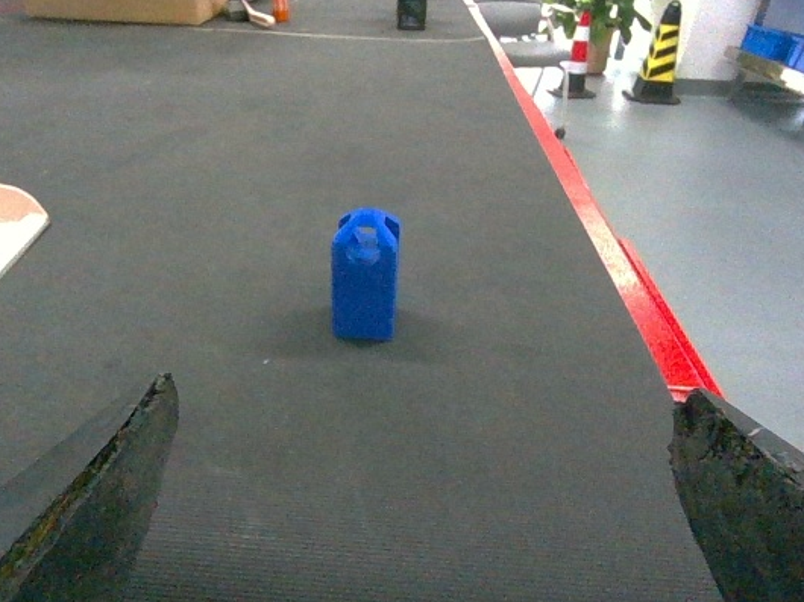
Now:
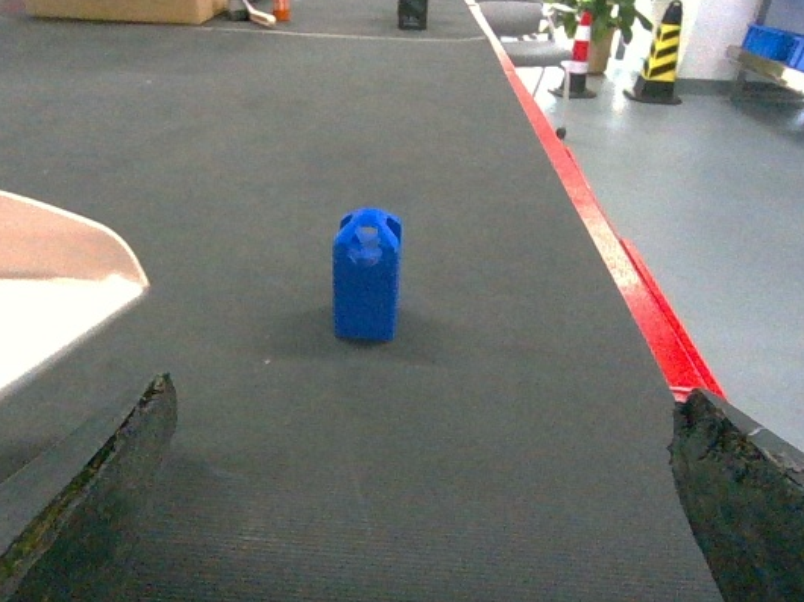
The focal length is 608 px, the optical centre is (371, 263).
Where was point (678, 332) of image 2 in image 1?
[676, 332]
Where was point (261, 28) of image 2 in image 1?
[260, 28]
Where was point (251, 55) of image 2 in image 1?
[249, 55]
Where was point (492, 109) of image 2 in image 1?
[490, 110]
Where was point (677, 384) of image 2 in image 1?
[675, 383]
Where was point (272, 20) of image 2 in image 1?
[271, 21]
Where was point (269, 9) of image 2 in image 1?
[268, 10]
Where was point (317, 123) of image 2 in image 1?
[316, 124]
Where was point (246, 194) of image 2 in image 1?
[245, 195]
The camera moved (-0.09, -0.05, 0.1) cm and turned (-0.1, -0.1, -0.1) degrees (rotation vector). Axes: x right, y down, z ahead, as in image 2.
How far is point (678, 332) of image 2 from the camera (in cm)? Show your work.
Match in image 1: (676, 332)
Lens distortion: small
Without the rotation = (676, 332) rotated by (0.1, 0.1, 0.1) degrees = (677, 332)
Disparity in x = 677 - 678 = -1 px, too small to triangulate
Estimated depth ≈ 46.8 cm
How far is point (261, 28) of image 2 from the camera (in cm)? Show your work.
Match in image 1: (260, 28)
Lens distortion: small
Without the rotation = (260, 28) rotated by (0.1, 0.1, 0.1) degrees = (261, 27)
Disparity in y = 27 - 28 = -1 px, too small to triangulate
Estimated depth ≈ 158.9 cm
